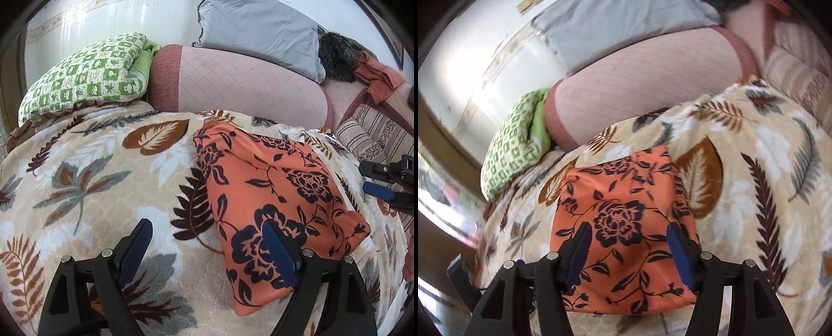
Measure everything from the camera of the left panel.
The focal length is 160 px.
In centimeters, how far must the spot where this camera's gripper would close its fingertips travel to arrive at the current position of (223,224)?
3.0

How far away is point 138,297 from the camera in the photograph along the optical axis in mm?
116

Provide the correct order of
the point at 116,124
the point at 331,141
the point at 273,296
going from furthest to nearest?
the point at 331,141
the point at 116,124
the point at 273,296

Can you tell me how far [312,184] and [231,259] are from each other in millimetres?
160

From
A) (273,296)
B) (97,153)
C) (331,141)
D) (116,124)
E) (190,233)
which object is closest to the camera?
(273,296)

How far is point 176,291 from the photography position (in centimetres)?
13.0

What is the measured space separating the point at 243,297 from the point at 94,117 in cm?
44.3

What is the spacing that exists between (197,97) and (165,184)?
1.052 feet

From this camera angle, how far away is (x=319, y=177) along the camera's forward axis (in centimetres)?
19.9

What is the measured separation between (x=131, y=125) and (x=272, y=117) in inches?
17.69

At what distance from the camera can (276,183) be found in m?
0.183

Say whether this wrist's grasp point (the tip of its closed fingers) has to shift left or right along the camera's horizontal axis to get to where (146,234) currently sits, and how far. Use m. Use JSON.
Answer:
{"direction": "left", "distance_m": 0.042}

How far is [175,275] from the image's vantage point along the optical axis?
14.2cm

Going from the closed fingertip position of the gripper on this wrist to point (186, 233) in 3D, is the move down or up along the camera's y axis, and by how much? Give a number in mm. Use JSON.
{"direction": "down", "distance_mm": 33}

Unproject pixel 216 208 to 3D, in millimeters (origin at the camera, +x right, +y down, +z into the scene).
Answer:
(11, 34, 170)

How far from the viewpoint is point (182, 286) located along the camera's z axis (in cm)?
13.5

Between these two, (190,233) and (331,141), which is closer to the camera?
(190,233)

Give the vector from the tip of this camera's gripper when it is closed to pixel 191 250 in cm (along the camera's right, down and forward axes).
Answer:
(-1.7, 4.8, 3.7)

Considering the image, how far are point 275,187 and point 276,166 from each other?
0.061m

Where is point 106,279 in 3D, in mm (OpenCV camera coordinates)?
(-45, 45, 49)

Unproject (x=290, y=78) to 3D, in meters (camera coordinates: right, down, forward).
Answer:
(0.318, -0.375, 0.449)

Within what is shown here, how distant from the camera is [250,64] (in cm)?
41.9

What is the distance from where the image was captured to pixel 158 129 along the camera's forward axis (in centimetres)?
32.7

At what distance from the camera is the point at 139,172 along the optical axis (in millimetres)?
236

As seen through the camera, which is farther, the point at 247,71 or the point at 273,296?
the point at 247,71

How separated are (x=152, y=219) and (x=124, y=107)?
329 mm
